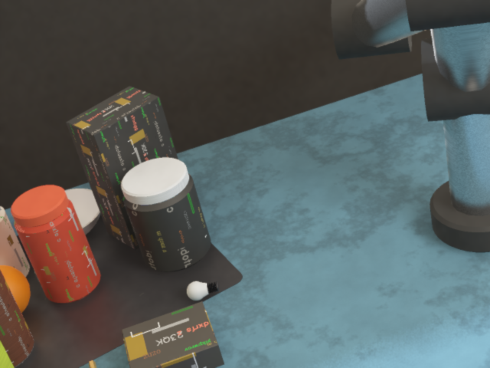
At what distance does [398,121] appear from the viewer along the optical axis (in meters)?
1.176

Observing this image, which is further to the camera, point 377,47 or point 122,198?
point 377,47

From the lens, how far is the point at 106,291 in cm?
99.8

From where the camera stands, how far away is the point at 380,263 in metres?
0.936

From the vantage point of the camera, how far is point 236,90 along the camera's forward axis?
1.443 metres

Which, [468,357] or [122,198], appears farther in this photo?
[122,198]

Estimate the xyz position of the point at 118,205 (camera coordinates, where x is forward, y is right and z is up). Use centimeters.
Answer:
(102.0, -15.3, -2.5)

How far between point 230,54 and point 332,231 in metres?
0.505

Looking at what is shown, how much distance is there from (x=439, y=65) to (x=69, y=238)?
445mm

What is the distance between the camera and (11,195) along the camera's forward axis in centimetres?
142.8

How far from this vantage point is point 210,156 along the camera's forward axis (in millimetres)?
1208

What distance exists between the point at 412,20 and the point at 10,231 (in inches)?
22.33

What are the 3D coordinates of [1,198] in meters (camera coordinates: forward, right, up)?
(1.427, -0.411, -0.025)

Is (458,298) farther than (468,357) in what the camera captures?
Yes

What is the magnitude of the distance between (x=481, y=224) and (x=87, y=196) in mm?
525

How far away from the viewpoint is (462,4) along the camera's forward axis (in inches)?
26.56

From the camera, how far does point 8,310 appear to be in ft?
2.932

